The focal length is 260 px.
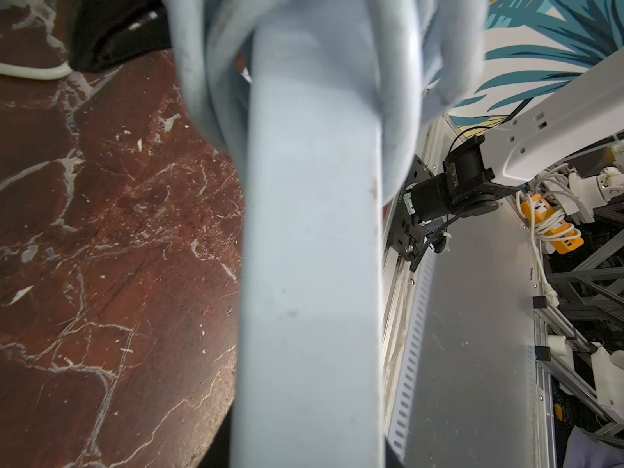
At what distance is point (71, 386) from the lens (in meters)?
0.179

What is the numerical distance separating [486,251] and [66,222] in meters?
0.717

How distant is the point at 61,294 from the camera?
186 mm

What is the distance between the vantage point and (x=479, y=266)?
57.7cm

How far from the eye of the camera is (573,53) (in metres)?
0.505

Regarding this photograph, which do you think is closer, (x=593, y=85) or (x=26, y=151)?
(x=26, y=151)

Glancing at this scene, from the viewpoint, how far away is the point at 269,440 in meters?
0.047

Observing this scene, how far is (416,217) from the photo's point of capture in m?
0.450

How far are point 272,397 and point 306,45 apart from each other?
68mm

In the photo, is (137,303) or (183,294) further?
(183,294)

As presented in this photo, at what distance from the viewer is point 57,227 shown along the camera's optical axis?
0.193 meters

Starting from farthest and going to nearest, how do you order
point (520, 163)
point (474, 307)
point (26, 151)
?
point (474, 307) > point (520, 163) > point (26, 151)

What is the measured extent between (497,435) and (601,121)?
0.481m

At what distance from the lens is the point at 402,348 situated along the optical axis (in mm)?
387

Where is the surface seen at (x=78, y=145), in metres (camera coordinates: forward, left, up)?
(0.212, 0.199, 0.071)

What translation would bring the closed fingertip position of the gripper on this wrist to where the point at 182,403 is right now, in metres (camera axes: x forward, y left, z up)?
(0.121, 0.105, -0.085)

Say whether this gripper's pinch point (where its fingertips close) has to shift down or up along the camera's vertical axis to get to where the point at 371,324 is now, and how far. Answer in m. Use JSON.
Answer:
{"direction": "up", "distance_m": 0.034}

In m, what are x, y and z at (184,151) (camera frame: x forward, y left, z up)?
(0.264, 0.133, 0.080)

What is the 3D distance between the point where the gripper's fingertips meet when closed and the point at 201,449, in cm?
19.3

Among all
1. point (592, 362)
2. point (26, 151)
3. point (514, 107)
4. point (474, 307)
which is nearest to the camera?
point (26, 151)

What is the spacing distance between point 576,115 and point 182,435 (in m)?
0.449

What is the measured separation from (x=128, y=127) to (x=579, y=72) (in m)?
0.761

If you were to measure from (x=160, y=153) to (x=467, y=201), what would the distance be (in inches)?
15.13

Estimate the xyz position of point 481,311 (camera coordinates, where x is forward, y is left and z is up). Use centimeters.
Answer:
(54.0, -33.5, -14.4)

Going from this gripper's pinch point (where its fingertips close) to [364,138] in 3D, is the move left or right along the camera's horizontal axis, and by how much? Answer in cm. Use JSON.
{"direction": "right", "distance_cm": 1.6}

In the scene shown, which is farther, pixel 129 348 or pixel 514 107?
pixel 514 107

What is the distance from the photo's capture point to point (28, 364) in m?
0.169
